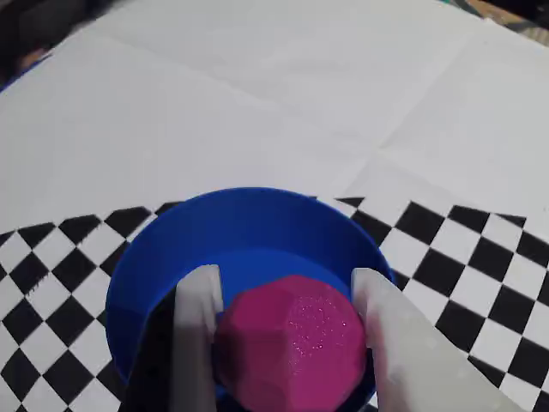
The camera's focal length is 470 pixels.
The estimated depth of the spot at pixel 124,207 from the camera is 229 mm.
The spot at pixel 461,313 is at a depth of 193 mm.
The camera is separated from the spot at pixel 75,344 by 175 mm.
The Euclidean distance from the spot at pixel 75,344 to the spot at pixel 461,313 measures 172 mm.
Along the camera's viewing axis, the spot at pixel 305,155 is 256 mm out.
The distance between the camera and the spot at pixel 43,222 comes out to 220 mm.
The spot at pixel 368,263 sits 174 mm from the camera.
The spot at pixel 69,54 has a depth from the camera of 340 mm.
